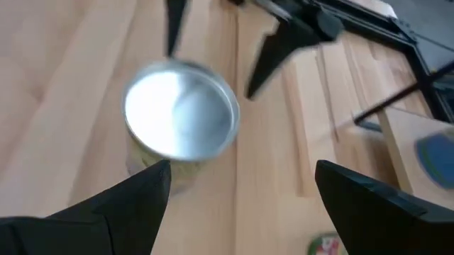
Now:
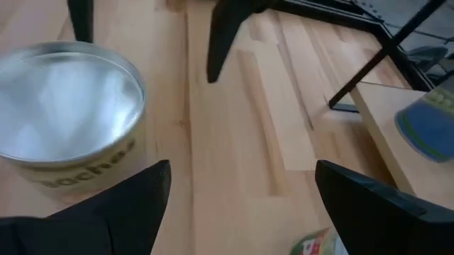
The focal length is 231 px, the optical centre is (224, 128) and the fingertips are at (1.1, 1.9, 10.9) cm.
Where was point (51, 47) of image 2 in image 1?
[173, 64]
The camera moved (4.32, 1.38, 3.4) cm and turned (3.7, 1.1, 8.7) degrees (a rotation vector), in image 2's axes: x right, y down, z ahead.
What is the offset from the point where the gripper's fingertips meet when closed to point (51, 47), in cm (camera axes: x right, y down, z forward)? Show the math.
In image 1: (173, 64)
Lens distortion: small
Without the rotation = (173, 64) rotated by (-3.7, -1.1, -8.7) degrees = (161, 88)
Parallax in x = 161 − 51 = 110 px
Pixels from centre = 161 − 224 = -63 px
Depth = (focal length × move right − pixels from centre × move ahead) / parallax = (231 × 4.32 − (-63) × 3.4) / 110 = (997.92 − (-214.2)) / 110 = 1212.12 / 110 = 11.0 cm
Right of the camera ≈ -8.4 cm
Down from the camera ≈ -3.9 cm
Offset = (right, down, depth) − fingertips = (-8.4, -3.9, 11.0) − (1.1, 1.9, 10.9) = (-9.5, -5.8, 0.1) cm
Between the fingers? no
